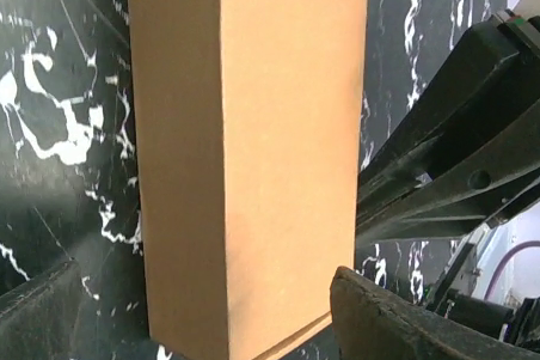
Query: Does the cardboard @ x=247, y=14 appear on the left or right relative to the tool tip?
Result: right
Query: Quick one: depth of the cardboard @ x=247, y=14?
Result: approximately 6 inches
